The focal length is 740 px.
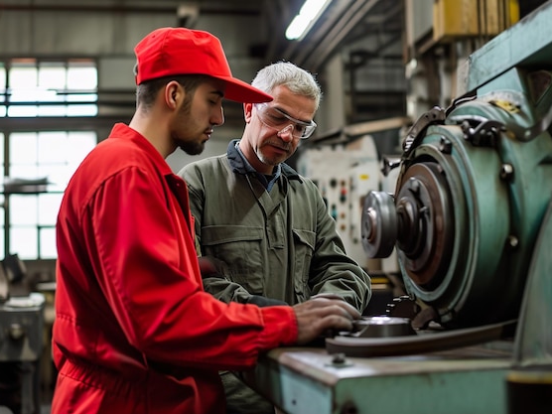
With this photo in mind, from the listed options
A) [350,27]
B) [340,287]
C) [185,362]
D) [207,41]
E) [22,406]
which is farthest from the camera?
[350,27]

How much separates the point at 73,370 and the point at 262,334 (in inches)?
14.9

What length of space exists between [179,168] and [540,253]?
7.32 metres

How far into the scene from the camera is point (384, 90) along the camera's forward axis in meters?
8.68

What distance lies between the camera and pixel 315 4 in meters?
4.80

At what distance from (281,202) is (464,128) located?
0.75 m

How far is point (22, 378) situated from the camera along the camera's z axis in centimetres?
458

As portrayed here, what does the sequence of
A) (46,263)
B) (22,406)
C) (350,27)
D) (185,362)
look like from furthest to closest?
(46,263) > (350,27) > (22,406) > (185,362)

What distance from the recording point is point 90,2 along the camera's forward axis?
336 inches

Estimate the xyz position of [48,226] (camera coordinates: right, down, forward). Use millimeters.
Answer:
(-2545, 222, 8267)

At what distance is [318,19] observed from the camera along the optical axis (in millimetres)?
5188

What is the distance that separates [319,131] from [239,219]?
20.6 ft

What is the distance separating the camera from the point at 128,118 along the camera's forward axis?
814cm

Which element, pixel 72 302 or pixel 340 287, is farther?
pixel 340 287

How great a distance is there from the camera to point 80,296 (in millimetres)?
1297

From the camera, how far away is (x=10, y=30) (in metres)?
8.39

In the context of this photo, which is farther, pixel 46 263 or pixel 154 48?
pixel 46 263

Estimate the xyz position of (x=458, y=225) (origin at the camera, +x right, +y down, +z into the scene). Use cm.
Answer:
(28, 3, 115)

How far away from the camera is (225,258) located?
5.66 feet

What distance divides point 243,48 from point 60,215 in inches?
305

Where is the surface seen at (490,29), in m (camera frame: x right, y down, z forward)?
(1.13, -0.94, 3.94)

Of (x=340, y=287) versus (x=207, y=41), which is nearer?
(x=207, y=41)

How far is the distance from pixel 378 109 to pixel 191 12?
2.42m
